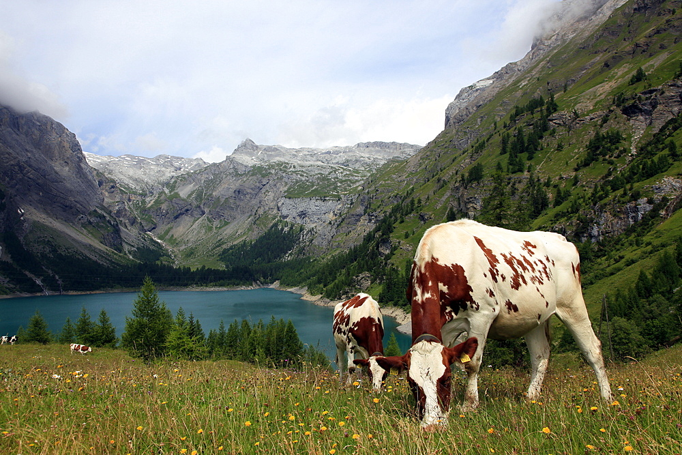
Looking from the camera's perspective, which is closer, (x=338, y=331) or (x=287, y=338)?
(x=338, y=331)

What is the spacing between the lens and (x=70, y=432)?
4098 millimetres

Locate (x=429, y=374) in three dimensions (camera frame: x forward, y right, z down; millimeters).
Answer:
(5254, 1290, 2142)

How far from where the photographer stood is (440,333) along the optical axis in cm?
634

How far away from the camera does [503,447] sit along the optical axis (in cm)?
375

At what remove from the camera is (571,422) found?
15.0 ft

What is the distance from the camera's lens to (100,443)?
13.0ft

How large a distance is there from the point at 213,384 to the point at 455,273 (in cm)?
521

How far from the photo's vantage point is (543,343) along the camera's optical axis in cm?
918

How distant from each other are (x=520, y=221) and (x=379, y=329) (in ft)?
106

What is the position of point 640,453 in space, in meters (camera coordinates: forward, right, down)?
(3.19, 2.66, 2.00)

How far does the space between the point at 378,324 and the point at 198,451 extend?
1044 centimetres

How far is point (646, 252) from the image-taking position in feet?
238

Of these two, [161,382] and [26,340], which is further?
[26,340]

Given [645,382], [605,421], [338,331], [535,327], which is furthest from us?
[338,331]

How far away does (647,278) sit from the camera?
5838cm

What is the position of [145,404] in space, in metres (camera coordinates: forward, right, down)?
(5.12, -2.78, 2.51)

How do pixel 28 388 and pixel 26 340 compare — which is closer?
pixel 28 388

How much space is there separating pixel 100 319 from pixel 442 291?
65.6m

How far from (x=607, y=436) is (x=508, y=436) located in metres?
1.01

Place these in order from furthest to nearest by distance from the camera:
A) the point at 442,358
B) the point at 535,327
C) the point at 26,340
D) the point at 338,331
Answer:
1. the point at 26,340
2. the point at 338,331
3. the point at 535,327
4. the point at 442,358

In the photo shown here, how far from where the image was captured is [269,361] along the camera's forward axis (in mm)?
9406

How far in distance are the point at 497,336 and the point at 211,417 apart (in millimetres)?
6249
